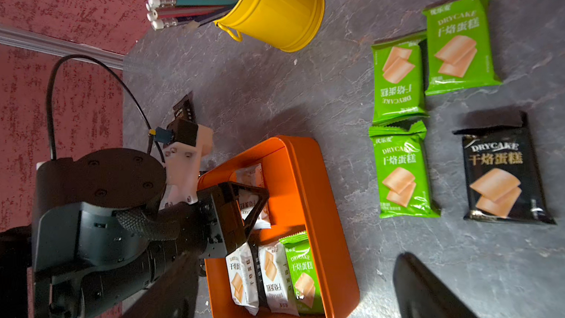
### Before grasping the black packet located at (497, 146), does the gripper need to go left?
no

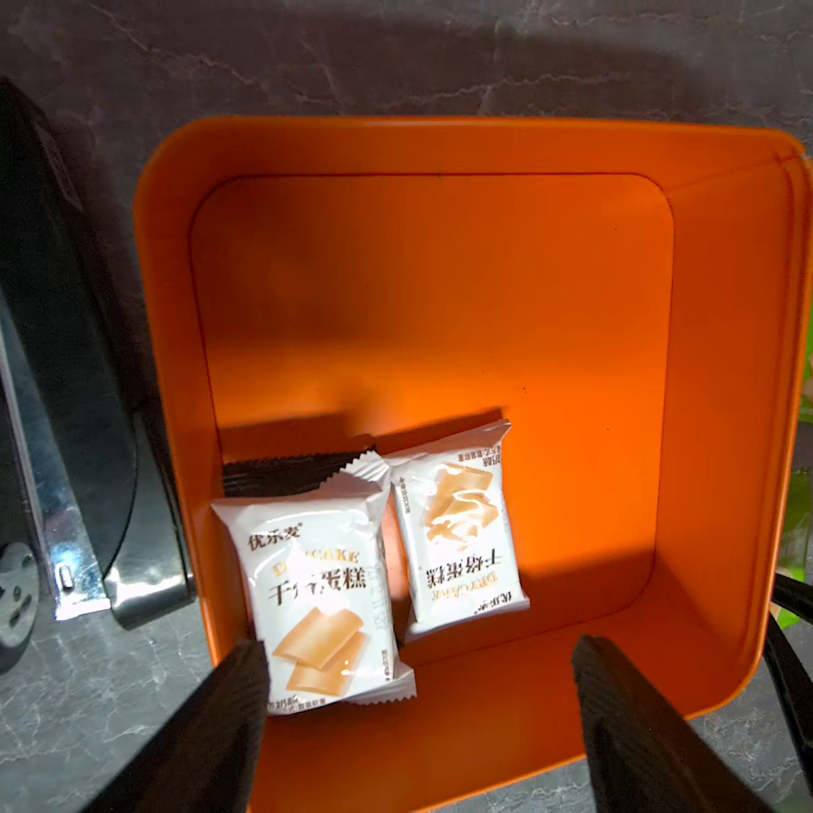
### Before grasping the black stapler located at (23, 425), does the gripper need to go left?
yes

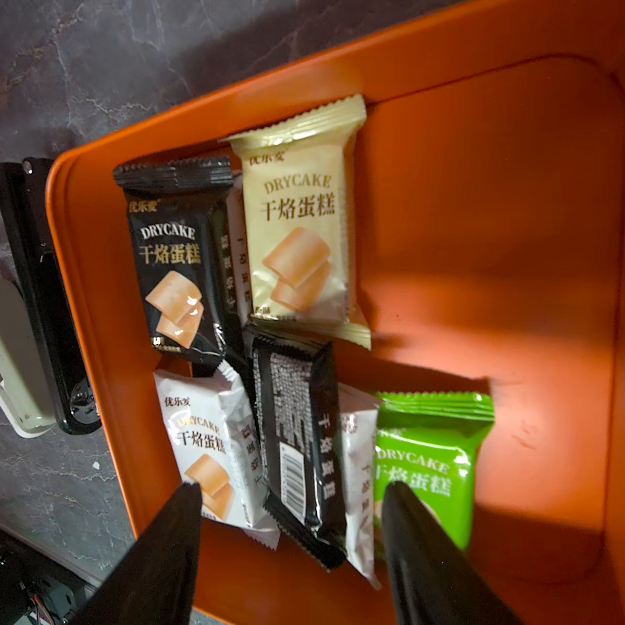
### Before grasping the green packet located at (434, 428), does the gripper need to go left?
no

